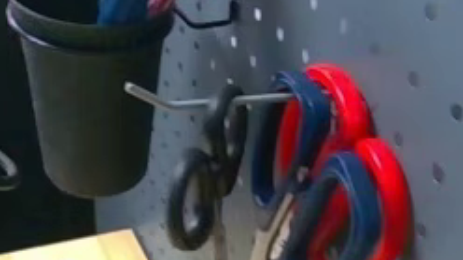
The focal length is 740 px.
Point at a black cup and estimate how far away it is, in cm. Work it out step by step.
Location: (92, 128)
Opposite edges: (29, 85), (162, 52)
Size in pixels = √((162 − 29)² + (85 − 52)²) = 137 px
Actual size ≈ 6.8 cm
Depth = focal length × actual size ÷ size in pixels = 740 × 6.8 ÷ 137 = 36.7 cm
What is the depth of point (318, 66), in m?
0.288
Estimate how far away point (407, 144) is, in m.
0.258
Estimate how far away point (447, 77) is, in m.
0.232
